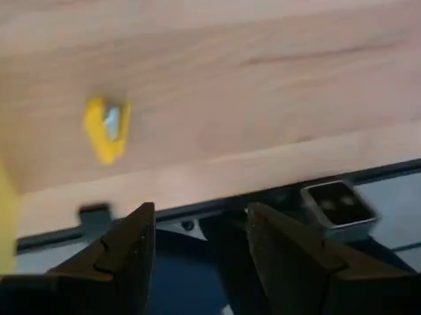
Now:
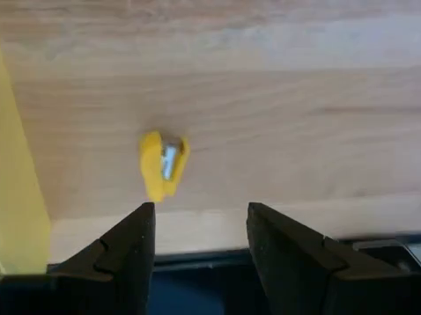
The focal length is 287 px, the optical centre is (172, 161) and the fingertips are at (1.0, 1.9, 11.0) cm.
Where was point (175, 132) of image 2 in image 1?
[117, 97]
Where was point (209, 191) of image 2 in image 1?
[160, 150]
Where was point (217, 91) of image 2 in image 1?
[148, 51]
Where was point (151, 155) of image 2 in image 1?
[96, 122]
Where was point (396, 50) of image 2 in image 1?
out of view
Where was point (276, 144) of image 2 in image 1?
[214, 98]
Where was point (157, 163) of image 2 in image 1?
[101, 128]
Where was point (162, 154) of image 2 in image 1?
[103, 119]
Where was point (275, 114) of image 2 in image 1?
[207, 69]
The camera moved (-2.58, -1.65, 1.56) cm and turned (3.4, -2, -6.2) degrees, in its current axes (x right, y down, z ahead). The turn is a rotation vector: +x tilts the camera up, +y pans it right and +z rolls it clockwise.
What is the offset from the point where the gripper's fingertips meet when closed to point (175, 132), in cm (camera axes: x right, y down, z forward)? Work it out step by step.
In image 1: (117, 97)
Lens distortion: small
With the camera's turn undone = (117, 97) rotated by (-3.4, 2, 6.2) degrees = (134, 110)
Parallax in x = 134 - 175 = -41 px
Pixels from centre = 134 - 172 = -38 px
Depth = (focal length · move right - pixels from centre · move ahead) / parallax = (287 · (-2.58) - (-38) · 1.56) / (-41) = (-740.46 - (-59.28)) / (-41) = -681.18 / (-41) = 16.6 cm
Right of the camera = (x - centre x) · depth / focal length = (175 - 172) · 16.6 / 287 = 0.2 cm
Down from the camera = (y - centre y) · depth / focal length = (132 - 161) · 16.6 / 287 = -1.7 cm
Offset = (right, down, depth) - fingertips = (0.2, -1.7, 16.6) - (1.0, 1.9, 11.0) = (-0.8, -3.6, 5.6) cm
Between the fingers? no
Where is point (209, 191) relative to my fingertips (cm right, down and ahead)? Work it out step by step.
In image 1: (160, 150)
Lens distortion: small
With the camera's turn undone = (160, 150) rotated by (-3.4, 2, 6.2) degrees = (170, 166)
Parallax in x = 170 - 209 = -39 px
Pixels from centre = 170 - 172 = -2 px
Depth = (focal length · move right - pixels from centre · move ahead) / parallax = (287 · (-2.58) - (-2) · 1.56) / (-39) = (-740.46 - (-3.12)) / (-39) = -737.34 / (-39) = 18.9 cm
Right of the camera = (x - centre x) · depth / focal length = (209 - 172) · 18.9 / 287 = 2.4 cm
Down from the camera = (y - centre y) · depth / focal length = (191 - 161) · 18.9 / 287 = 2.0 cm
Offset = (right, down, depth) - fingertips = (2.4, 2.0, 18.9) - (1.0, 1.9, 11.0) = (1.4, 0.1, 7.9) cm
Between the fingers? no
